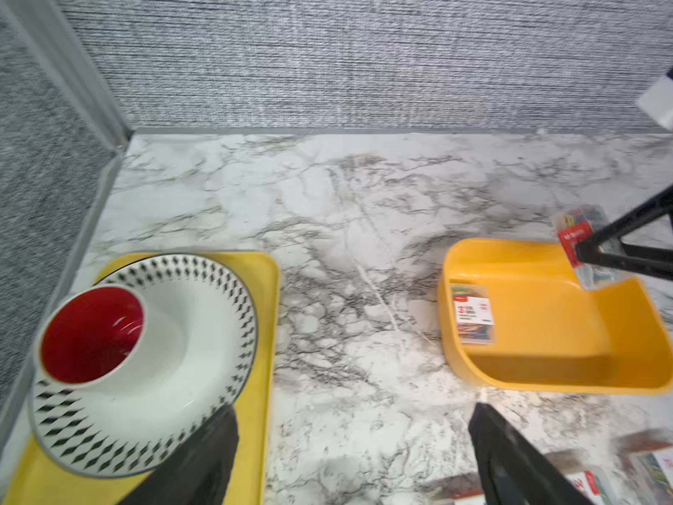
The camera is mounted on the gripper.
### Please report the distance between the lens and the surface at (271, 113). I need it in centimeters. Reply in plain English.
The surface at (271, 113) is at a depth of 51.7 cm.

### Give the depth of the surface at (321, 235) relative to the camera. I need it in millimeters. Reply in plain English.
Relative to the camera, the surface at (321, 235) sits at a depth of 400 mm.

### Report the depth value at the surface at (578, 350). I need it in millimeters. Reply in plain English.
Seen from the camera, the surface at (578, 350) lies at a depth of 333 mm.

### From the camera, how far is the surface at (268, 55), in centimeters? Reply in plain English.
The surface at (268, 55) appears at a camera distance of 45.3 cm.

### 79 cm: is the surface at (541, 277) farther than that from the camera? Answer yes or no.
no

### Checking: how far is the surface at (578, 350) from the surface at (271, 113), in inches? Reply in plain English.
As the crow flies, the surface at (578, 350) to the surface at (271, 113) is 22.5 in.

